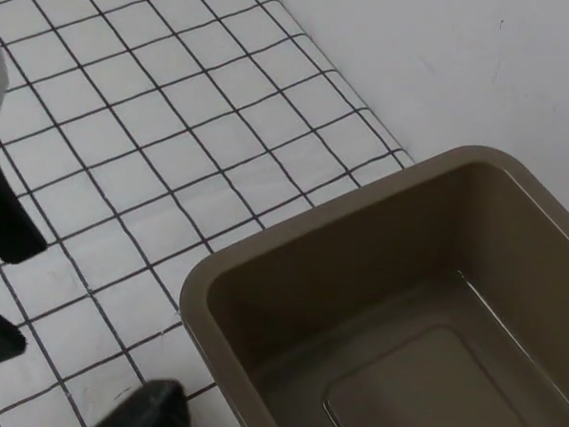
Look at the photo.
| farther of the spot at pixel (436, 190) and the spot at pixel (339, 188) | spot at pixel (339, 188) |
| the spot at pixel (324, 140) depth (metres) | 0.661 |
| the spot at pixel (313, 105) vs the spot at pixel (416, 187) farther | spot at pixel (313, 105) |
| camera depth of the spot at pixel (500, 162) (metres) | 0.533 |
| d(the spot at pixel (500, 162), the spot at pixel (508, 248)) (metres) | 0.056 |
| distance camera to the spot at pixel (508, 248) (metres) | 0.544 |
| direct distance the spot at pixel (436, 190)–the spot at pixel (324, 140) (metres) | 0.146 |
